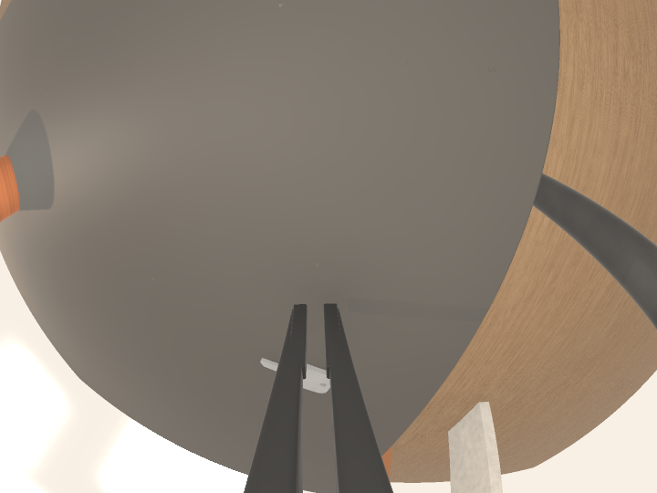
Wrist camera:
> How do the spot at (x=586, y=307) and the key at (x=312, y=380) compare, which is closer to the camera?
the key at (x=312, y=380)
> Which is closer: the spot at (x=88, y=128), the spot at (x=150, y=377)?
the spot at (x=88, y=128)
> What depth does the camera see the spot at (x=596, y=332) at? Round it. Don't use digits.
thirty-seven inches
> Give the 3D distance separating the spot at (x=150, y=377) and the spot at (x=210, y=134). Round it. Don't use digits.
twelve inches
